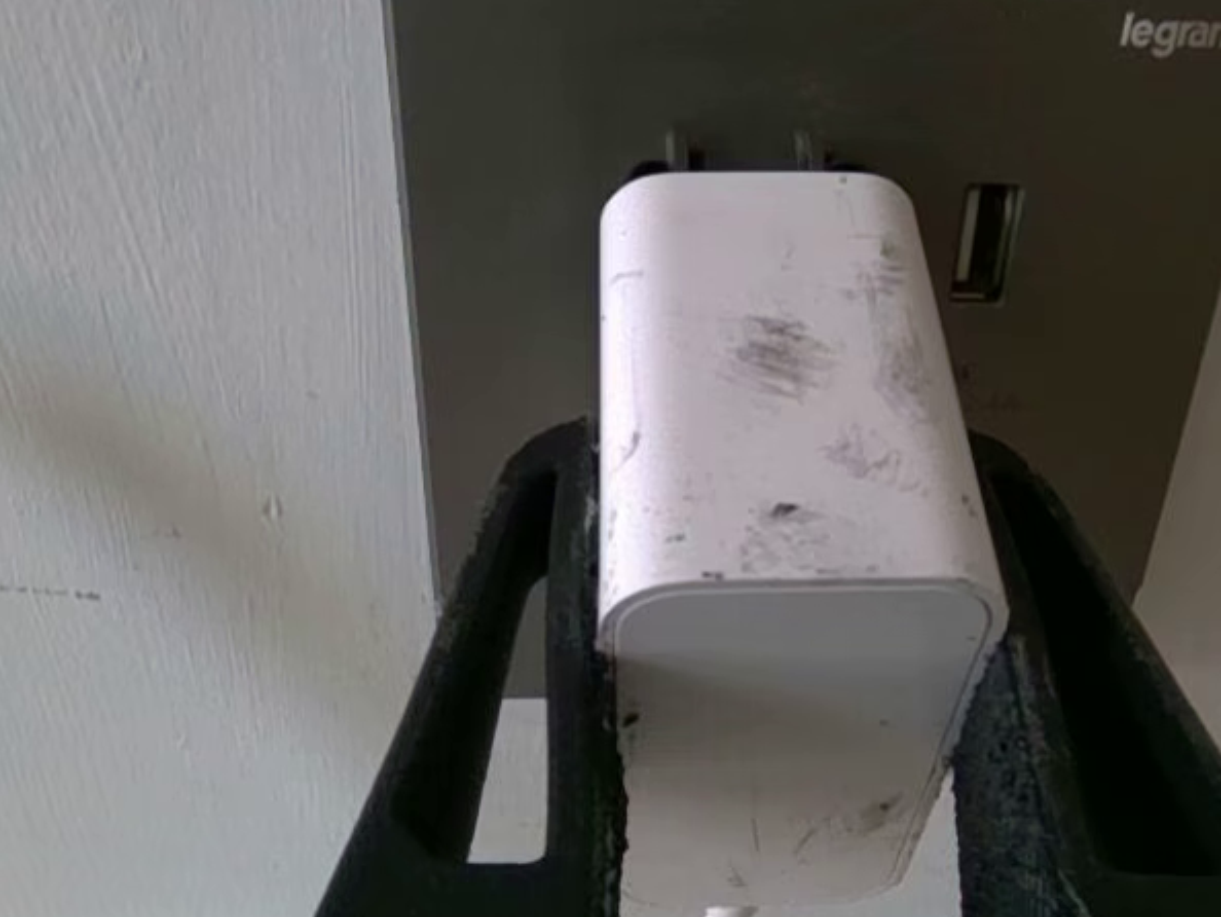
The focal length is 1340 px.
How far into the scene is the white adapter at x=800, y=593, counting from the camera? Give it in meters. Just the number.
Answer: 0.096
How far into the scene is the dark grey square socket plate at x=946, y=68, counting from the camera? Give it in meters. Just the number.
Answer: 0.130
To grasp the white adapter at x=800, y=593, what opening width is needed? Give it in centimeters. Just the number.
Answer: 2.9
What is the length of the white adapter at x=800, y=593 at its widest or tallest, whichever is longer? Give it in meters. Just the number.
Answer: 0.068
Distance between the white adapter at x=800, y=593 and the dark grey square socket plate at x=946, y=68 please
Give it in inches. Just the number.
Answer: 2.4
